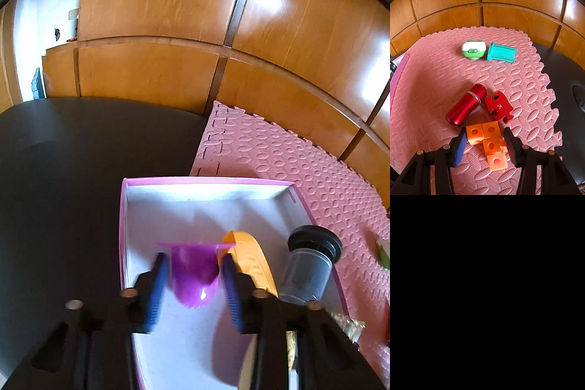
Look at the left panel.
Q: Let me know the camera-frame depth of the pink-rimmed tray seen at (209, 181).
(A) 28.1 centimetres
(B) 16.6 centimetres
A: (B)
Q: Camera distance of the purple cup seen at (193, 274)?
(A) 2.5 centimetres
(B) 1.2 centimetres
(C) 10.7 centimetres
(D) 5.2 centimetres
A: (C)
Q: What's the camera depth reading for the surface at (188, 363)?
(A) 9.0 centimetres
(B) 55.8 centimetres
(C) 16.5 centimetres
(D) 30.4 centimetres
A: (A)
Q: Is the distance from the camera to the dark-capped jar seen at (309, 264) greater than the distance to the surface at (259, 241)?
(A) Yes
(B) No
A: (B)
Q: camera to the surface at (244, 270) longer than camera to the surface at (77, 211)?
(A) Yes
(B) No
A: (B)
